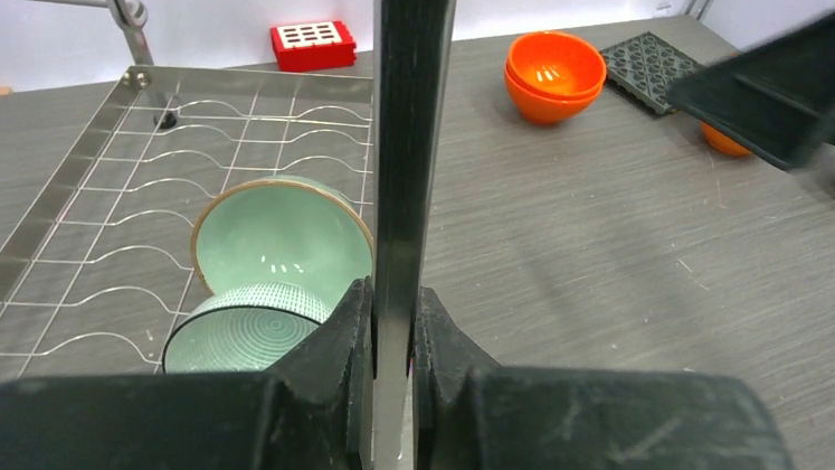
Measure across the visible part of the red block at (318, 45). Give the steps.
Real size ≈ 10.2 cm
Opposite edges: (273, 51), (355, 41)
Apparent size = √((355 − 273)² + (51 − 41)²) = 83 px
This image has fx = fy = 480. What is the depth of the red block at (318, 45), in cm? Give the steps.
Distance = focal length × real size / apparent size = 480 × 10.2 / 83 = 59.0 cm
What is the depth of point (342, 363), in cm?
8.4
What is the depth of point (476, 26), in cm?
72.0
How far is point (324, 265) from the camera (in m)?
0.310
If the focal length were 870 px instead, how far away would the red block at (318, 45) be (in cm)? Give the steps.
Distance = focal length × real size / apparent size = 870 × 10.2 / 83 = 106.9 cm
